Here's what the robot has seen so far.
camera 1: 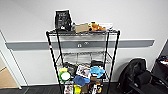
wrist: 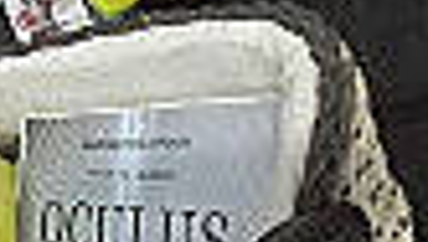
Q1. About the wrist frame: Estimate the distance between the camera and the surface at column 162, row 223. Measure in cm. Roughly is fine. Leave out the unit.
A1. 23

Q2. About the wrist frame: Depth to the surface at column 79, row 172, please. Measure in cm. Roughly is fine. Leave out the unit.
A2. 26

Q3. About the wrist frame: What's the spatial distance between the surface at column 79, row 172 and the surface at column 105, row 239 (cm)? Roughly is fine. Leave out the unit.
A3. 5

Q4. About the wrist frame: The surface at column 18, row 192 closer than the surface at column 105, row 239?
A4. no

